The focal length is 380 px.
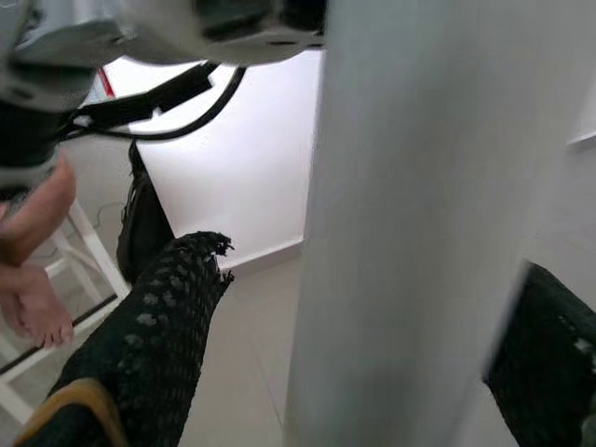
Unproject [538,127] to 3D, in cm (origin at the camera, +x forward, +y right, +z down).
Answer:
(6.0, 3.8, -1.5)

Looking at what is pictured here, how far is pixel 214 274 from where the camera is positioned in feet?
0.288

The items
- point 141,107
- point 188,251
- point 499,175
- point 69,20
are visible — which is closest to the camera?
point 499,175

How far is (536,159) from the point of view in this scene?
0.202 ft

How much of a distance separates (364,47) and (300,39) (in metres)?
0.031

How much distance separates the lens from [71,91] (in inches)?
6.47

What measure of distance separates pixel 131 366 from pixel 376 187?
5.0 cm

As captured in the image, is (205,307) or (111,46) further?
(111,46)

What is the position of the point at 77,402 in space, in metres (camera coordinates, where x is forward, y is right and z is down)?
(0.054, -0.033, 0.027)

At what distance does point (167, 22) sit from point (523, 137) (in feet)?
0.261

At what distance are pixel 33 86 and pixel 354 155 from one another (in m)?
0.151

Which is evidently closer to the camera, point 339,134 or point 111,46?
point 339,134

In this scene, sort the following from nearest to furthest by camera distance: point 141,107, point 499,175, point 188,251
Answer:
point 499,175 < point 188,251 < point 141,107

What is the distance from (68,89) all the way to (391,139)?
16.0cm

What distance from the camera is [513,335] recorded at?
0.072m

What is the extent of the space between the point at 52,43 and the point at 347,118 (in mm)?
124

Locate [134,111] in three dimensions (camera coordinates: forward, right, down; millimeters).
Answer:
(186, -84, -54)

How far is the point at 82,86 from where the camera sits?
0.166 m

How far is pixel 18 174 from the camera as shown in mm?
191

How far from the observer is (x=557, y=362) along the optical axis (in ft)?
0.208

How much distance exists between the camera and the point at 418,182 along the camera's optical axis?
0.205ft

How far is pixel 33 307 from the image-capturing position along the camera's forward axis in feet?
2.959
